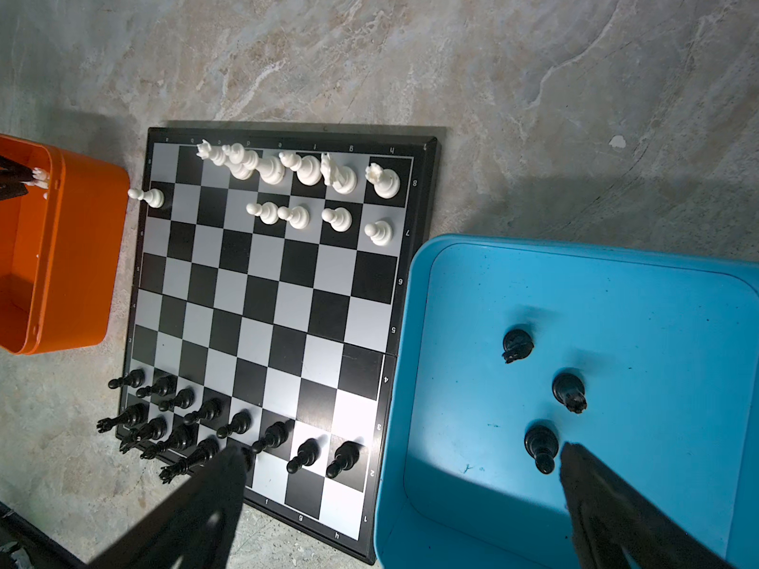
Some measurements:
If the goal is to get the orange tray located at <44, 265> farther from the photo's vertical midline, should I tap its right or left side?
Right

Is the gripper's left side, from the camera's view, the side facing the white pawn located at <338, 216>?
Yes

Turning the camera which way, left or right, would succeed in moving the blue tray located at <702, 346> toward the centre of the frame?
Right

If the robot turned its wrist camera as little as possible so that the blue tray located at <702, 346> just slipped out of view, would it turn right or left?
Left

